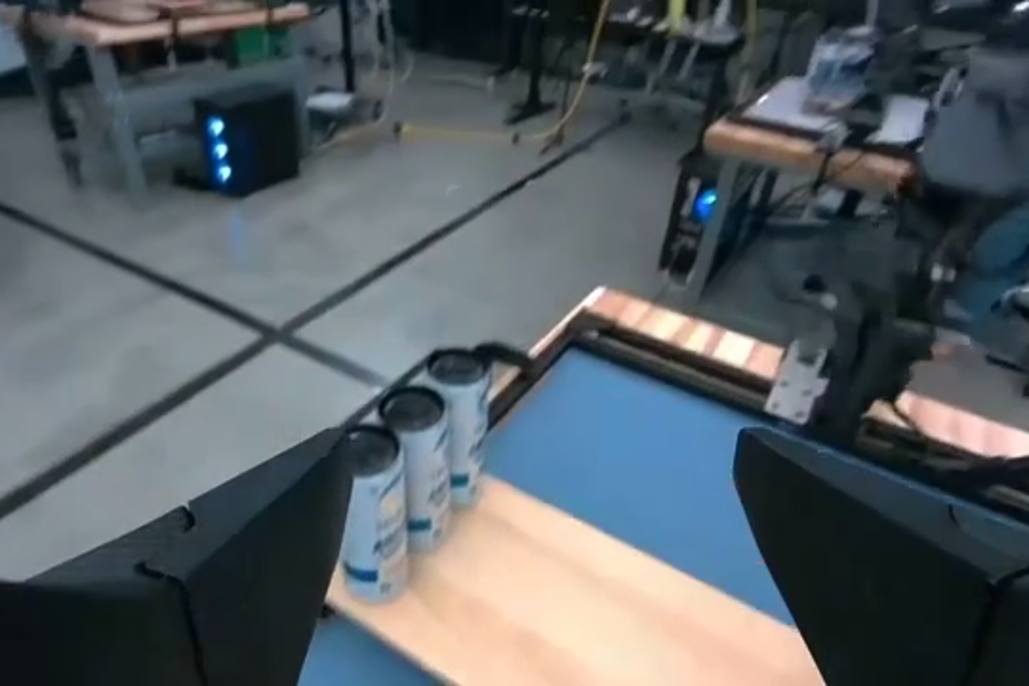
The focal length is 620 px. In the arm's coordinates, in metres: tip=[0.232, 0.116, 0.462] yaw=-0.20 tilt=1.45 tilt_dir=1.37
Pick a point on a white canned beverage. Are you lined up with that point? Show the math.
White canned beverage: at (412, 406)
Where the gripper would land, going straight down: below the image
Gap right in the image ≈ -0.060 m
Gap up in the image ≈ 0.336 m
Image right, in the arm's axes = (cos(yaw), sin(yaw)) = (cos(-0.20), sin(-0.20)) = (0.980, -0.199)
Image up, in the arm's axes = (-sin(yaw), cos(yaw)) = (0.199, 0.980)
Move = gap right × image right + gap up × image up = -0.060 × (0.980, -0.199) + 0.336 × (0.199, 0.980) = (0.008, 0.341) m
Goal = tip + move = (0.232, 0.116) + (0.008, 0.341) = (0.240, 0.457) m
Distance to move = √(0.008² + 0.341²) = 0.341 m
Lined up (within 0.02 m)? 0.341 ≥ 0.02, so no
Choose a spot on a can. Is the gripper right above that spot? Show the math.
Can: at (458, 370)
Where the gripper would land, going straight down: below the image
Gap right in the image ≈ -0.026 m
Gap up in the image ≈ 0.390 m
Image right, in the arm's axes = (cos(yaw), sin(yaw)) = (cos(-0.20), sin(-0.20)) = (0.980, -0.199)
Image up, in the arm's axes = (-sin(yaw), cos(yaw)) = (0.199, 0.980)
Move = gap right × image right + gap up × image up = -0.026 × (0.980, -0.199) + 0.390 × (0.199, 0.980) = (0.052, 0.387) m
Goal = tip + move = (0.232, 0.116) + (0.052, 0.387) = (0.284, 0.503) m
Distance to move = √(0.052² + 0.387²) = 0.390 m
Lined up (within 0.02 m)? 0.390 ≥ 0.02, so no
